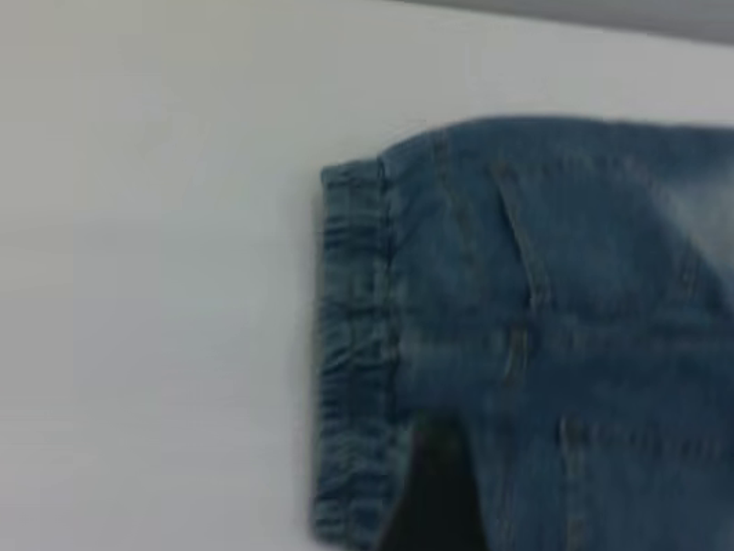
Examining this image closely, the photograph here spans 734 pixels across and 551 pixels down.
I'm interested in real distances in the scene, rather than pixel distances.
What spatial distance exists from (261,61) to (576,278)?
0.27m

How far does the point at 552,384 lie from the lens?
491 mm

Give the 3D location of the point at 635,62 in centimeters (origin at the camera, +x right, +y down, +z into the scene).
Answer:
(21.4, -17.0, 68.7)

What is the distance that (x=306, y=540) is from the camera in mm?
444

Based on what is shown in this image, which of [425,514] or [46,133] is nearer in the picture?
[425,514]

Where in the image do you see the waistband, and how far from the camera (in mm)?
[355,347], 478 mm

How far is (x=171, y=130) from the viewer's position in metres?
0.57

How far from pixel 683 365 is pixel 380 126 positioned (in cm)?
25.8

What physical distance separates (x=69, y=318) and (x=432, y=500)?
425mm

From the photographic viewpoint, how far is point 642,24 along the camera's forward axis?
0.75 meters

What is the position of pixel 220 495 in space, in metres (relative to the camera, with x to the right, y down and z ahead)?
(-0.078, 0.117, 0.448)

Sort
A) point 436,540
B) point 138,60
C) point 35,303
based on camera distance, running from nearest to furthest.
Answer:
point 436,540 → point 35,303 → point 138,60

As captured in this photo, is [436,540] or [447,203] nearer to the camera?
[436,540]

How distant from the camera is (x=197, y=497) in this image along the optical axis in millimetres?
445

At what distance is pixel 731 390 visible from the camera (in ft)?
1.73

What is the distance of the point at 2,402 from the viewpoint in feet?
1.48

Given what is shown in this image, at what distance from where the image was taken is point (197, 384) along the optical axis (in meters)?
0.48

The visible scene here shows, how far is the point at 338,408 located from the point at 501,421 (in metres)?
0.10
